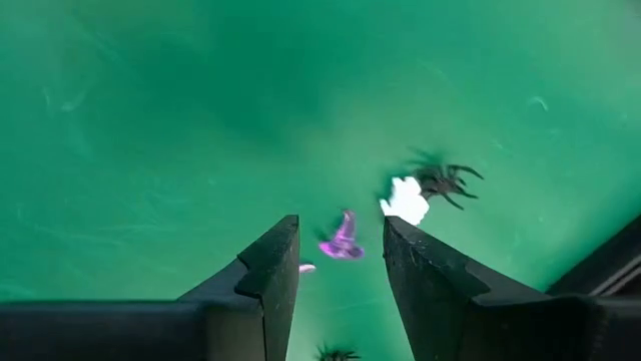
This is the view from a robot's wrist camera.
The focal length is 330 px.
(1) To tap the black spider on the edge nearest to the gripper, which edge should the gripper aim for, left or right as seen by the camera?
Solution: left
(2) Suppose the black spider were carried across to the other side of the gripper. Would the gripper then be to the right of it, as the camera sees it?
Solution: yes
